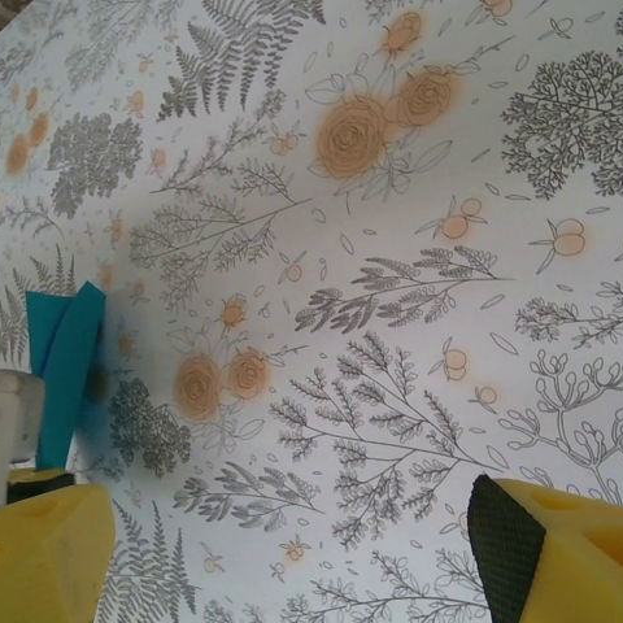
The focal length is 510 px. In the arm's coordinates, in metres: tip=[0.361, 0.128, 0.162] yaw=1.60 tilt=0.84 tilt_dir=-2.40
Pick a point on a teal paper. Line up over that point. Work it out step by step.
Teal paper: pixel (64, 323)
Where the gripper would land: (500, 437)
Gap right in the image ≈ -0.261 m
Gap up in the image ≈ 0.069 m
Image right, in the arm's axes = (cos(yaw), sin(yaw)) = (cos(1.60), sin(1.60)) = (-0.029, 1.000)
Image up, in the arm's axes = (-sin(yaw), cos(yaw)) = (-1.000, -0.029)
Move = gap right · image right + gap up · image up = -0.261 · (-0.029, 1.000) + 0.069 · (-1.000, -0.029) = (-0.061, -0.263) m
New position = tip + move = (0.361, 0.128) + (-0.061, -0.263) = (0.300, -0.135) m
Length of the move = √((-0.061)² + (-0.263)²) = 0.270 m
Lined up to begin with (within 0.02 m)? 0.270 ≥ 0.02, so no
